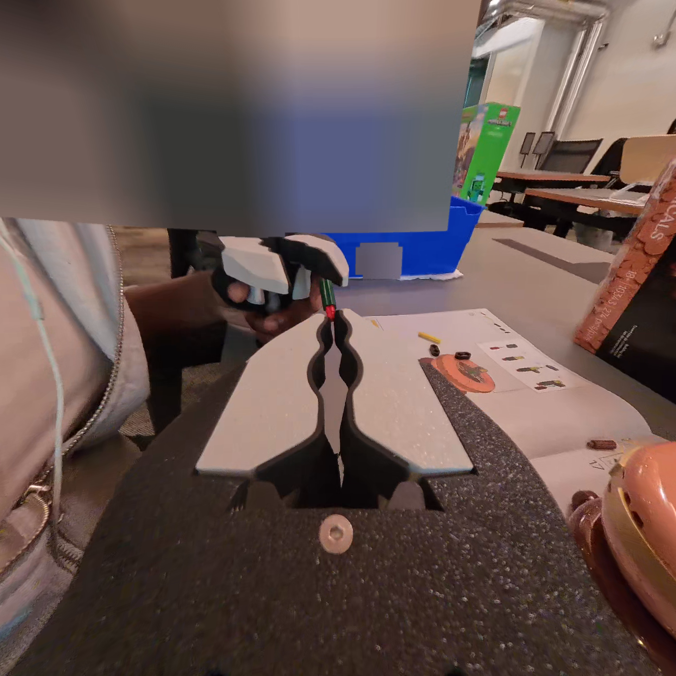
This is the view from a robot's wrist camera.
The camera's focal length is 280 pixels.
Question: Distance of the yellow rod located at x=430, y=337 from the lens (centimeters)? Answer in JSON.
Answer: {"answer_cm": 30}

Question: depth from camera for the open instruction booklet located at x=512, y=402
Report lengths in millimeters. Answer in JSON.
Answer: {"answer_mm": 227}

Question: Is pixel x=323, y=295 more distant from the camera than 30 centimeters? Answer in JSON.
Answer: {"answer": false}

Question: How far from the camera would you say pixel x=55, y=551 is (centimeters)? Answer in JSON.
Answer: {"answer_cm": 16}

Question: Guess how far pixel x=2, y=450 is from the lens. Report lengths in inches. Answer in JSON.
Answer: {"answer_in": 5}

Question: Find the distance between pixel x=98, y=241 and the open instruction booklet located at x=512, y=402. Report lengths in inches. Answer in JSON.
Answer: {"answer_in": 12}

